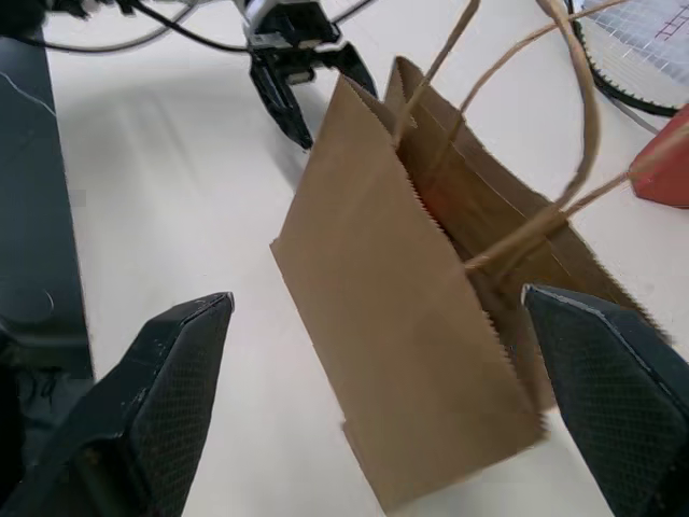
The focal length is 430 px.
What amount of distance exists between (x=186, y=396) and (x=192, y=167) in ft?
1.014

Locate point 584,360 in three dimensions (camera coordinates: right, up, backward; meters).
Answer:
(0.046, -0.019, -0.079)

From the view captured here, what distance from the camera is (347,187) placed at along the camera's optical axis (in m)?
0.219

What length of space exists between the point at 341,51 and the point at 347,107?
0.535 ft

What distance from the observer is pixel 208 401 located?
85 millimetres

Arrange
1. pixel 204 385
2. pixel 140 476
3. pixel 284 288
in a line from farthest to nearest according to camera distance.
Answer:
pixel 284 288
pixel 204 385
pixel 140 476

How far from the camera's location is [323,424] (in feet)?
0.842

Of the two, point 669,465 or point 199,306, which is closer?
point 669,465

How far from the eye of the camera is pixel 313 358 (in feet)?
0.921

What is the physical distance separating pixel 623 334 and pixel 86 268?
0.306 m

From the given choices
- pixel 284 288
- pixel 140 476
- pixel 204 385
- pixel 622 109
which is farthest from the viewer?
pixel 622 109

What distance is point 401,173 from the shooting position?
182 millimetres

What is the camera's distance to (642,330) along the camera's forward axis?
0.232 feet

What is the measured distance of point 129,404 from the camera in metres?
0.059

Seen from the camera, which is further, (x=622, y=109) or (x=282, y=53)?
(x=622, y=109)

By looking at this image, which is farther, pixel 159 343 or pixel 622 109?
pixel 622 109

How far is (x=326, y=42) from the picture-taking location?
0.320m

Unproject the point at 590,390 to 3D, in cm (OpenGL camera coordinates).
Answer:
(4.6, -2.4, -7.7)

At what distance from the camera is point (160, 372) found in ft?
0.211

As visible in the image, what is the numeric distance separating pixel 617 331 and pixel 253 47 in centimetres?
29.7

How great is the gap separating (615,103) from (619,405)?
608 mm

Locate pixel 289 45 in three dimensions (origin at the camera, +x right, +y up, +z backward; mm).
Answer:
(-36, 155, -308)

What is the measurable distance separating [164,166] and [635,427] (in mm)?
353
